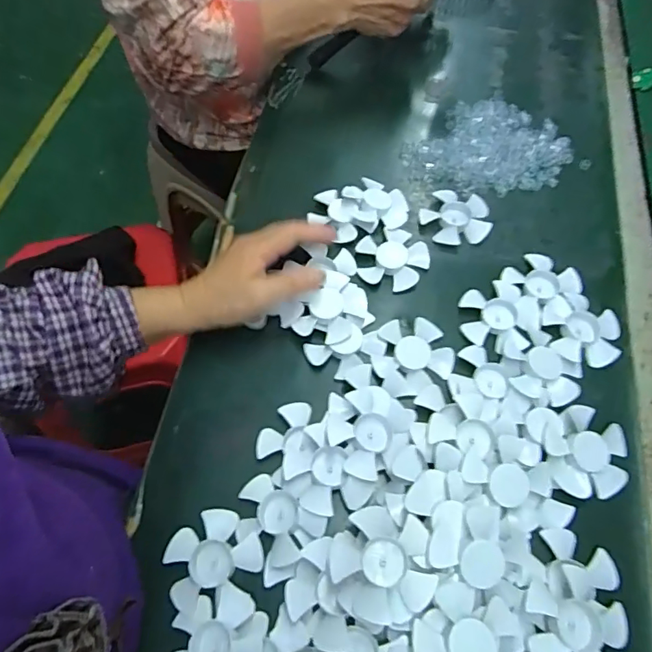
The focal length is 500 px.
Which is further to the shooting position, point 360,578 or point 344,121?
point 344,121

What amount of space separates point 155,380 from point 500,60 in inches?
26.99

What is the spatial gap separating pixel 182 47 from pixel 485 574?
0.573 meters

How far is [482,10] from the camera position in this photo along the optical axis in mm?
707

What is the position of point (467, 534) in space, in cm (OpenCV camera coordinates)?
(9.8, 14.4, 34.5)

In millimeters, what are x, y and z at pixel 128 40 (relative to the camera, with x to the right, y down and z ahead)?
(-215, -311, 544)

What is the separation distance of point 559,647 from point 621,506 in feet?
0.391

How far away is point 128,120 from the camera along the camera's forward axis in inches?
72.84

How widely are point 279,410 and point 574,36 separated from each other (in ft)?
2.119

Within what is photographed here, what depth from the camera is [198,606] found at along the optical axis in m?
0.355

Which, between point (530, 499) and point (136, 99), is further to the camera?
point (136, 99)

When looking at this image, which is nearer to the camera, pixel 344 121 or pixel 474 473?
pixel 474 473

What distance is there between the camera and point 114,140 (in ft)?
5.985

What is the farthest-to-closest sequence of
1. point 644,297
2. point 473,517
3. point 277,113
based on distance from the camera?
1. point 277,113
2. point 644,297
3. point 473,517

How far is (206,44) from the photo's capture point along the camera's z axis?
21.30 inches

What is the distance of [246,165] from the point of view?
1.900ft

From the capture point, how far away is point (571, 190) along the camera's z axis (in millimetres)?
544

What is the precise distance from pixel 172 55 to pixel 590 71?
52.1 cm

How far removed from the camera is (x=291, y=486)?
38.6 cm

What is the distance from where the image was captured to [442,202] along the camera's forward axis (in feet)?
1.735

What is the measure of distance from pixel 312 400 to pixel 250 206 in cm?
23.7

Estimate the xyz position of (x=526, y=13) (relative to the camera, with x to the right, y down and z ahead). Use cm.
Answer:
(28.3, -44.0, 70.4)

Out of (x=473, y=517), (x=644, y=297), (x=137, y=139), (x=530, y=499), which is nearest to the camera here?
(x=473, y=517)
